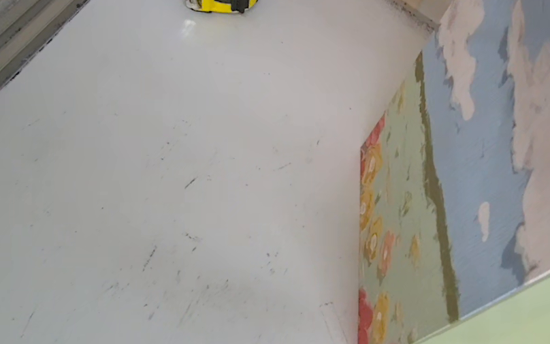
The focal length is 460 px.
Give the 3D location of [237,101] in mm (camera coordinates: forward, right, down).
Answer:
(438, -29, -55)

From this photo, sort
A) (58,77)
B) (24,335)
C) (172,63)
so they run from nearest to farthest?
1. (24,335)
2. (58,77)
3. (172,63)

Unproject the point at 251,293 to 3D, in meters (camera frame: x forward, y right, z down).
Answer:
(0.349, -0.017, 0.088)

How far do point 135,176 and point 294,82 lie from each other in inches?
6.92

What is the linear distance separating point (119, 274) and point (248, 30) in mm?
258

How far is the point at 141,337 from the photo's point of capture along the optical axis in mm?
317

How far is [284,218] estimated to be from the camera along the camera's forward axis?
38.9 cm

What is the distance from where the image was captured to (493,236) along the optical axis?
0.206 meters

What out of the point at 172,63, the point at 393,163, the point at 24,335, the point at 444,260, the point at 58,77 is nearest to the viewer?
the point at 444,260

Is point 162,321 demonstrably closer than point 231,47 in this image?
Yes

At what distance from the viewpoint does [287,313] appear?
1.138ft

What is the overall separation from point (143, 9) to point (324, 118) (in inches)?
7.14

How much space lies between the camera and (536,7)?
0.687 ft

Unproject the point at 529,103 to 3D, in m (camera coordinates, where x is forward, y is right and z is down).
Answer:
(0.201, 0.117, -0.030)

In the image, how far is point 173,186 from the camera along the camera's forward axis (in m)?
0.381

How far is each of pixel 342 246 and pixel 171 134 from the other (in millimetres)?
165

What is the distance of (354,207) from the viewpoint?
0.411m

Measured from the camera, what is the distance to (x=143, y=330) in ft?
1.047

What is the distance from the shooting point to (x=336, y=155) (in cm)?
43.6

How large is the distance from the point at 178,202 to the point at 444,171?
0.677 feet

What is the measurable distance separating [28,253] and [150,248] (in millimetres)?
74

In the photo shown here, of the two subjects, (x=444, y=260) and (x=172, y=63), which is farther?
(x=172, y=63)

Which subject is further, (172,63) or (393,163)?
(172,63)
